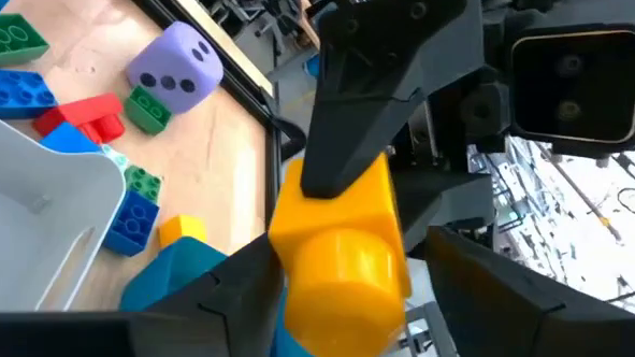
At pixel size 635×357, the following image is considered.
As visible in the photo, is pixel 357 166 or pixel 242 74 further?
pixel 242 74

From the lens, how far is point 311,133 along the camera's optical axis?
0.339 ft

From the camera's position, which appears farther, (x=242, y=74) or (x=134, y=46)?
(x=242, y=74)

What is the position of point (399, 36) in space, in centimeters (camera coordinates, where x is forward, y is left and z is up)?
(12.0, -2.8, 4.9)

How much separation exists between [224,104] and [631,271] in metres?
4.283

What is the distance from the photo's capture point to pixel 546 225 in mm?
3760

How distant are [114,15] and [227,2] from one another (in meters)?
1.728

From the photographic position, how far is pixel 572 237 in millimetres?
3603

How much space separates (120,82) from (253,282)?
0.403m

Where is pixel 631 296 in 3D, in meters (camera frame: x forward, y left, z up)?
(3.251, -2.997, -1.123)

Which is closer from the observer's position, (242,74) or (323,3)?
(242,74)

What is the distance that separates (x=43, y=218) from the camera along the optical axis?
0.246 metres

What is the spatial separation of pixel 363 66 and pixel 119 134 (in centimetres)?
28.6

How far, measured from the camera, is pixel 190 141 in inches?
17.68

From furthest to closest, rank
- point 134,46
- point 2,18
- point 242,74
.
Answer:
point 242,74 → point 134,46 → point 2,18

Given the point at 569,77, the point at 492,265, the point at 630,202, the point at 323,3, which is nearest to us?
the point at 492,265

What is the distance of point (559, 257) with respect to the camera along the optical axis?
365.4 cm

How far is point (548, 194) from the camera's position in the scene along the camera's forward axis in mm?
3761

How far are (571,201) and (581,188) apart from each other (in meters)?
0.166

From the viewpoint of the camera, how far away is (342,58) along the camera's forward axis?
127mm

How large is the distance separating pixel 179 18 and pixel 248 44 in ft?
9.261

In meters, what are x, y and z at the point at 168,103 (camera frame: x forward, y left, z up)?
(0.406, 0.174, 0.087)

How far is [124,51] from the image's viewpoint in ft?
1.379
